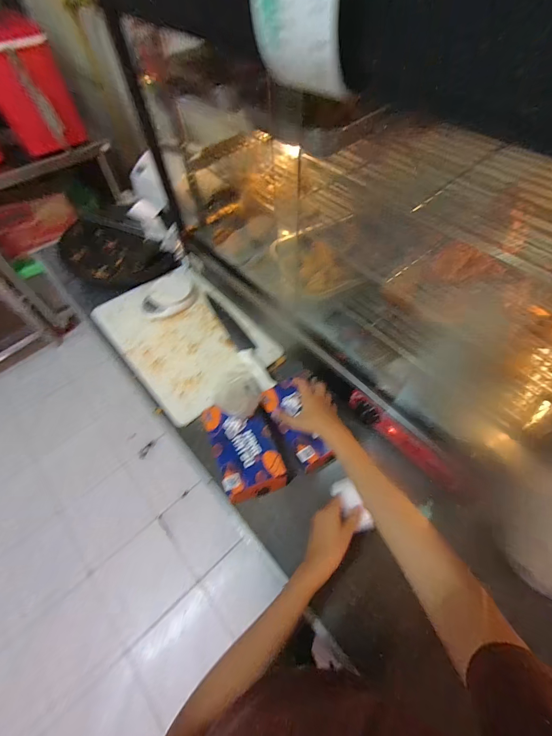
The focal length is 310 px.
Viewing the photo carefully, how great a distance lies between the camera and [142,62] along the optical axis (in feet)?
1.871

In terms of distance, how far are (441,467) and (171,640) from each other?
1198 mm

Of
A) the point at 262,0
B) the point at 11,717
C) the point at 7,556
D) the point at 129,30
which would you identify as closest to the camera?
the point at 262,0

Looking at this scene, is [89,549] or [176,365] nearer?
[176,365]

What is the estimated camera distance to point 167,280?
2.933ft

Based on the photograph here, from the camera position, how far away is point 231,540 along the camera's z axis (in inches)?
50.02

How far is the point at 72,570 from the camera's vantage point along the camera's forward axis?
1.251 m

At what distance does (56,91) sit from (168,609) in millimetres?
2038

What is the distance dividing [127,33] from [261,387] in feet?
2.212

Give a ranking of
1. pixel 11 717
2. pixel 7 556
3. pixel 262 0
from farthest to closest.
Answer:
1. pixel 7 556
2. pixel 11 717
3. pixel 262 0

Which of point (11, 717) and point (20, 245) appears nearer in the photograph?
point (11, 717)

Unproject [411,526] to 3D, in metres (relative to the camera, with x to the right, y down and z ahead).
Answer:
(0.155, 0.182, 0.357)

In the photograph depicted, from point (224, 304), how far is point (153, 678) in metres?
1.284

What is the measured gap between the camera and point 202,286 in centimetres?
87.5

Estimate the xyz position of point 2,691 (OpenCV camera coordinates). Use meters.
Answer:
(-0.942, 1.116, 1.072)

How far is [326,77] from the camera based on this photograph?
0.836 ft

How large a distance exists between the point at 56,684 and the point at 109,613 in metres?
0.234

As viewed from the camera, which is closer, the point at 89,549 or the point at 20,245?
the point at 89,549

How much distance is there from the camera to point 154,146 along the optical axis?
2.164 ft

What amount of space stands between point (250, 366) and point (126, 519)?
3.501ft

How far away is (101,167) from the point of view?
4.765ft

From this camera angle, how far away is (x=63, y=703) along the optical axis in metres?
1.043

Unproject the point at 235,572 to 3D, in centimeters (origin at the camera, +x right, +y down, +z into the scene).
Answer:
(-15.7, 79.6, 120.9)
